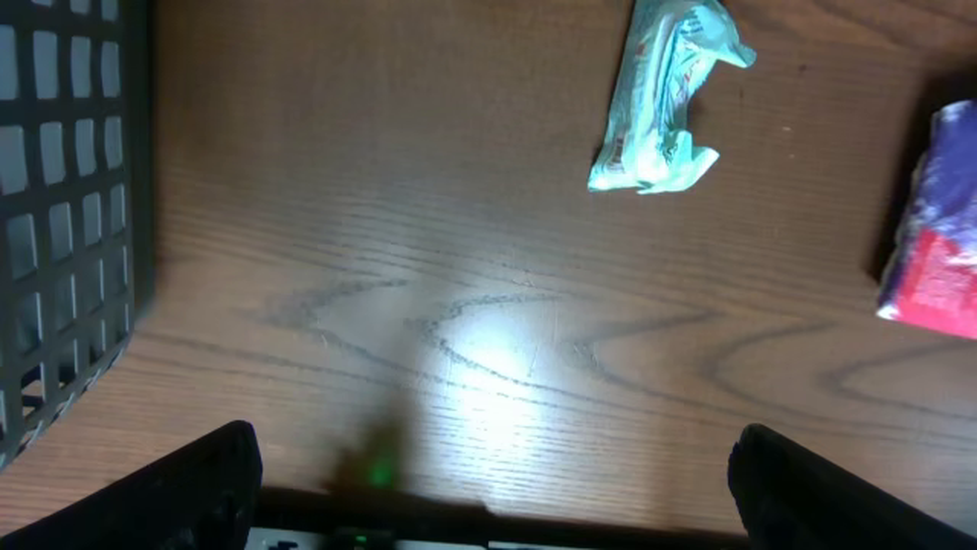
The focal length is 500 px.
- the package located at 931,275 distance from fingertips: 35.0 cm
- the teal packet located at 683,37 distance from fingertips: 23.6 cm
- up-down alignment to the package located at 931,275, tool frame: down 6.3 cm
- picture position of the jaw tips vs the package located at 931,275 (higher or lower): lower
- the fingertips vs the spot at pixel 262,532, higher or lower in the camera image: higher
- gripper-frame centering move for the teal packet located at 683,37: right 9.5 cm and up 7.1 cm
